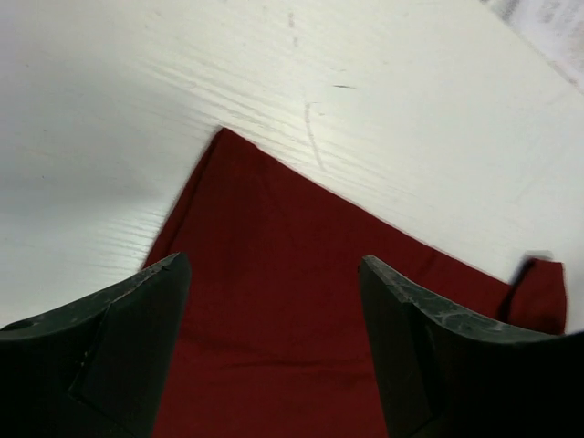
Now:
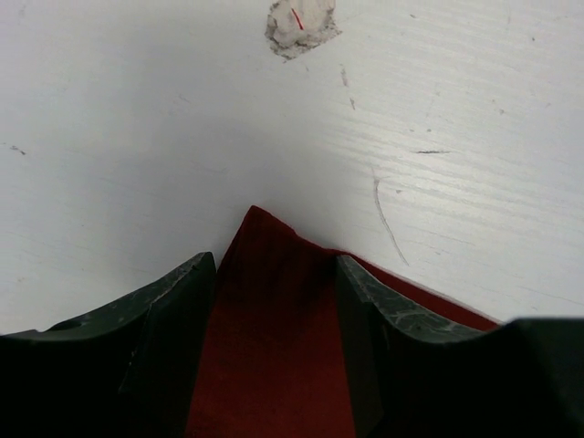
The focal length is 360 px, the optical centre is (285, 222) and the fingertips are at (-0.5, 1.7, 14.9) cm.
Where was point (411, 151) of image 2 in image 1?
[331, 84]
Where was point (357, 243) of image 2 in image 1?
[291, 153]
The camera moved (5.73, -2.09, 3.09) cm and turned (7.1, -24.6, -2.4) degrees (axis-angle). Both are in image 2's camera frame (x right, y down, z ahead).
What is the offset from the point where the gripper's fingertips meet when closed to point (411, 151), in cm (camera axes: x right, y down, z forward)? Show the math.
In image 1: (331, 84)
Lens distortion: small
Corrected for the turn = (331, 84) rotated by (-7.1, 24.6, 2.4) degrees = (509, 121)
Parallax in x = 509 − 411 = 98 px
Pixels from centre = 509 − 285 = 224 px
Depth = (focal length × move right − pixels from centre × move ahead) ÷ parallax = (360 × 5.73 − 224 × 3.09) ÷ 98 = (2062.8 − 692.16) ÷ 98 = 1370.64 ÷ 98 = 14.0 cm
Right of the camera = (x − centre x) × depth ÷ focal length = (411 − 285) × 14.0 ÷ 360 = 4.9 cm
Down from the camera = (y − centre y) × depth ÷ focal length = (151 − 222) × 14.0 ÷ 360 = -2.8 cm
From the fingertips = (right, down, depth) − fingertips = (4.9, -2.8, 14.0) − (-0.5, 1.7, 14.9) = (5.4, -4.5, -0.9) cm
Is that point where the fingertips would close? no
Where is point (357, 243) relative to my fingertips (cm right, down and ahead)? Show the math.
In image 1: (291, 153)
Lens distortion: small
Corrected for the turn = (291, 153) rotated by (-7.1, 24.6, 2.4) degrees = (458, 198)
Parallax in x = 458 − 357 = 101 px
Pixels from centre = 458 − 285 = 173 px
Depth = (focal length × move right − pixels from centre × move ahead) ÷ parallax = (360 × 5.73 − 173 × 3.09) ÷ 101 = (2062.8 − 534.57) ÷ 101 = 1528.23 ÷ 101 = 15.1 cm
Right of the camera = (x − centre x) × depth ÷ focal length = (357 − 285) × 15.1 ÷ 360 = 3.0 cm
Down from the camera = (y − centre y) × depth ÷ focal length = (243 − 222) × 15.1 ÷ 360 = 0.9 cm
From the fingertips = (right, down, depth) − fingertips = (3.0, 0.9, 15.1) − (-0.5, 1.7, 14.9) = (3.5, -0.8, 0.2) cm
Is that point where the fingertips would close? maybe
